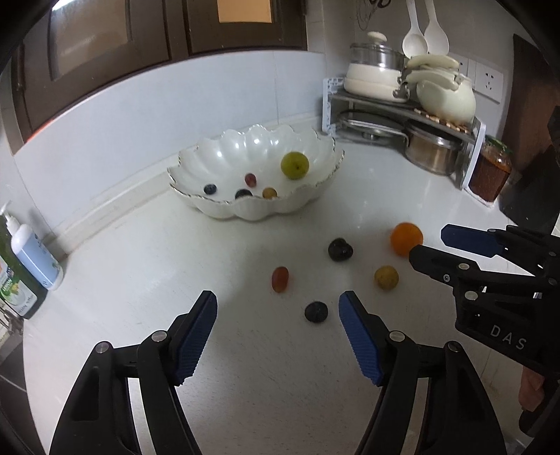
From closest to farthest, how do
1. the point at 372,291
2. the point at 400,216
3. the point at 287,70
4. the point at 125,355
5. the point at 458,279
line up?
1. the point at 125,355
2. the point at 458,279
3. the point at 372,291
4. the point at 400,216
5. the point at 287,70

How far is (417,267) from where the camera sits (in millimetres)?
124

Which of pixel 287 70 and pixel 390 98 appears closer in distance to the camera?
pixel 390 98

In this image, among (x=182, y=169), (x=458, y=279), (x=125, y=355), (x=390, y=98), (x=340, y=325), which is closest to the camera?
(x=125, y=355)

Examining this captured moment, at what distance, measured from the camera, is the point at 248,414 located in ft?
0.45

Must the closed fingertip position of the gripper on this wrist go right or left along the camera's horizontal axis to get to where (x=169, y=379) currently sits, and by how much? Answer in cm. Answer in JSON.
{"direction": "left", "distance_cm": 3.7}

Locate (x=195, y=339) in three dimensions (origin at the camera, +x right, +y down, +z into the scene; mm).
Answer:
(-35, 43, 79)

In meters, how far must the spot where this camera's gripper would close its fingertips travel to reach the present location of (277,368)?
0.09

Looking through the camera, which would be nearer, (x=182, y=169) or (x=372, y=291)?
(x=372, y=291)

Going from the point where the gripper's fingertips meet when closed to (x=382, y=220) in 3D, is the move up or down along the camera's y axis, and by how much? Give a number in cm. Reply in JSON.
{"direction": "up", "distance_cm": 6.0}

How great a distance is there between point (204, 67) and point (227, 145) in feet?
0.59

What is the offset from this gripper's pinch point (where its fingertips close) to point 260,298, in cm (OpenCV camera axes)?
(-1.8, 2.9, 9.0)

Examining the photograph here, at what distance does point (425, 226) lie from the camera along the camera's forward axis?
0.28 metres

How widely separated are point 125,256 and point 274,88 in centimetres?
47.5

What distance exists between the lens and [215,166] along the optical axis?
1.303ft

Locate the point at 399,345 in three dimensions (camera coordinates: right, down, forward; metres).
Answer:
(0.046, 0.041, 0.064)

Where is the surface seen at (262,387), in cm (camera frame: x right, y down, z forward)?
(-1.4, 13.1, 15.4)

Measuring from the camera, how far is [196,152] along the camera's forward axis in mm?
374

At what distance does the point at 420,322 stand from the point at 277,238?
0.669 ft

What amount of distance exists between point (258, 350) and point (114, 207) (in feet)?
1.23

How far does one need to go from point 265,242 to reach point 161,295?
0.15 meters

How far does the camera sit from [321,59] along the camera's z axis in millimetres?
438

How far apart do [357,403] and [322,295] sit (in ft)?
0.39

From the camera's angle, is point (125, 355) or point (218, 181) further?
point (218, 181)

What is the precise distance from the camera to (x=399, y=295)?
8.14 inches

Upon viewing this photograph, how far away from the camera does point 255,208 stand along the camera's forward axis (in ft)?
0.82

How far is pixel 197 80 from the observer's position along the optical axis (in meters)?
0.31
